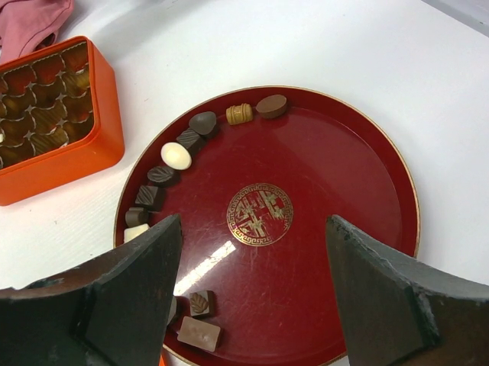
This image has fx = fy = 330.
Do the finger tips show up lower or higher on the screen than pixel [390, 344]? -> Higher.
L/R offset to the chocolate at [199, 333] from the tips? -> 48 mm to the left.
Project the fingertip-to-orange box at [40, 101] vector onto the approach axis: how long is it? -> 276 mm.
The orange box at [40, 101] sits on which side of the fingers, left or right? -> Left.
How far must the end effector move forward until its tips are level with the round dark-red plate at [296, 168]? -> 160 mm.
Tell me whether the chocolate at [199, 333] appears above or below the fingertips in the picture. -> Below.
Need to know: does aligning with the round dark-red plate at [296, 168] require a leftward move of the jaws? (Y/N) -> N.
